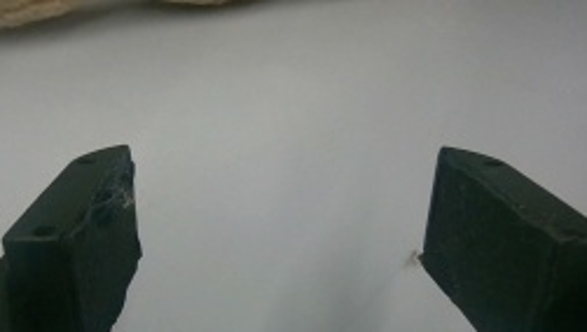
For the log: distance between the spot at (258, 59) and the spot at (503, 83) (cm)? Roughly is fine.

10 centimetres

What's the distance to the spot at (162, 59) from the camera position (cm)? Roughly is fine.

22 centimetres

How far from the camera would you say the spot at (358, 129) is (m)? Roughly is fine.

0.19 metres

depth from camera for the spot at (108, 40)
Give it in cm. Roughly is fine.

23 centimetres

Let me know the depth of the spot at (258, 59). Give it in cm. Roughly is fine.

22 centimetres

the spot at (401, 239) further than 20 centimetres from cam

No

